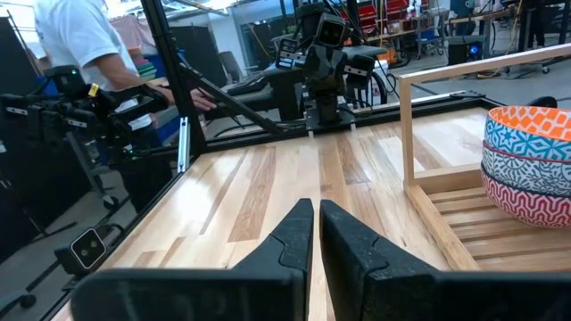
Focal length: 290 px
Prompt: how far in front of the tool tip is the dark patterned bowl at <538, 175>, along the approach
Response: 16.2 cm

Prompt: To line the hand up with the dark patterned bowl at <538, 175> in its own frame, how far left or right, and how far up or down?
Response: right: 22.9 cm, down: 5.3 cm

